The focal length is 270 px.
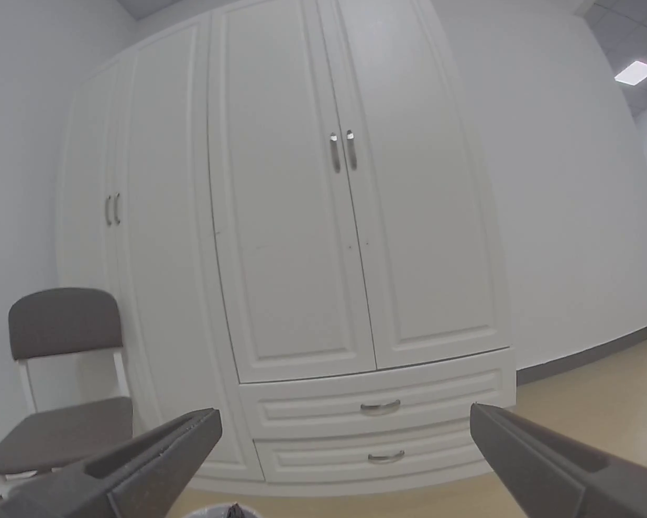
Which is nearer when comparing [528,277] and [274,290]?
[274,290]

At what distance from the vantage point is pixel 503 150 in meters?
1.160

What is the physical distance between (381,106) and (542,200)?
41.02 inches

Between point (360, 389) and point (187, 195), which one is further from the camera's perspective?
point (187, 195)

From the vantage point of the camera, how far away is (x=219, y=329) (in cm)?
74.6

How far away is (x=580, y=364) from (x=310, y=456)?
150.3 cm

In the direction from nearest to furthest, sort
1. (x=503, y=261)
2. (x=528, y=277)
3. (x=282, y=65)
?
(x=503, y=261), (x=282, y=65), (x=528, y=277)

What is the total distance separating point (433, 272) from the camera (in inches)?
26.69

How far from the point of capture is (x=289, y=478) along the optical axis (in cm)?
70.7

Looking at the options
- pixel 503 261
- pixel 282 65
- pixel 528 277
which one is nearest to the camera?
pixel 503 261

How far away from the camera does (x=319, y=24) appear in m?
0.738

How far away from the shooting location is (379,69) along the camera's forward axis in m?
0.710

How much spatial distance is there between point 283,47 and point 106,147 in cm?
73.1

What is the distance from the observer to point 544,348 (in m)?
1.104

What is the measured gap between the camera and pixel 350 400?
67.8 cm

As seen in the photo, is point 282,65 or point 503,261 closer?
point 503,261

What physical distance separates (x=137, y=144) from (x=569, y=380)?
2149 millimetres

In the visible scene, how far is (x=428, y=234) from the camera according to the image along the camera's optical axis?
683 millimetres

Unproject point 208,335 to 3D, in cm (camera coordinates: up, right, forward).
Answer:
(-22.0, -33.9, 75.0)

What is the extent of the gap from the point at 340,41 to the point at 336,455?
1.267 m

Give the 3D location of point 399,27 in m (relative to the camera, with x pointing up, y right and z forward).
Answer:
(0.748, 0.231, 0.703)

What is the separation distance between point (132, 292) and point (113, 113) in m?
0.697

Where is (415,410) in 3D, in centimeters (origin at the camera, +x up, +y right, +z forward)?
(-41.3, 25.0, 65.2)
